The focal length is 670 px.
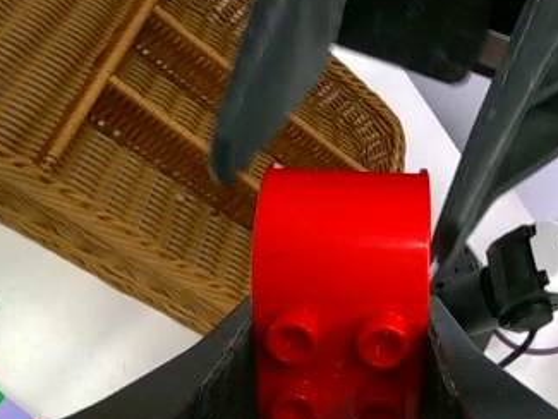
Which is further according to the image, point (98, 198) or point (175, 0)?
point (175, 0)

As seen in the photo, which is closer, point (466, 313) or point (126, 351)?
point (126, 351)

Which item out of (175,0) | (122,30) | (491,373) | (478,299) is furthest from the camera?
(478,299)

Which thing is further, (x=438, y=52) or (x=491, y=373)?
(x=438, y=52)

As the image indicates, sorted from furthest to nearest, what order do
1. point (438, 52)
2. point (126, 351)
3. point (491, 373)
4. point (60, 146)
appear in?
point (126, 351) → point (60, 146) → point (438, 52) → point (491, 373)

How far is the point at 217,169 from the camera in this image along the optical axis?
0.459ft

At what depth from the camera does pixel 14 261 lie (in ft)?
1.412

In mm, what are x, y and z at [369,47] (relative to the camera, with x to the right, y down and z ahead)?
(26, -46, 191)

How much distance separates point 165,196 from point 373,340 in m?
0.410

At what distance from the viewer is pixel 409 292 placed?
11.6cm

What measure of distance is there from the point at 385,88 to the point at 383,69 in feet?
0.096

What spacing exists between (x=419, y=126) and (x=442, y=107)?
90 mm

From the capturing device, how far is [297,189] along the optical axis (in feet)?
0.403

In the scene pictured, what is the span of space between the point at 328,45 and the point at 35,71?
1.172 ft

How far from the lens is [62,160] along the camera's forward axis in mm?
470

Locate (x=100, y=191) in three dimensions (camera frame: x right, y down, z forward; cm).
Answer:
(-12.0, -1.2, 48.0)

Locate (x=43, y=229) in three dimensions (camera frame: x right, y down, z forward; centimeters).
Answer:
(-14.1, 1.2, 43.0)

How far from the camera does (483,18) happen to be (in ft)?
0.564

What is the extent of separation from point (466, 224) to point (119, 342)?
365 millimetres

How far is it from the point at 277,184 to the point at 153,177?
1.316 feet

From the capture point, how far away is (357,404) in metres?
0.121

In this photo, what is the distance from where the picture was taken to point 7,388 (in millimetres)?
398

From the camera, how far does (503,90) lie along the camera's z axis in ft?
0.404
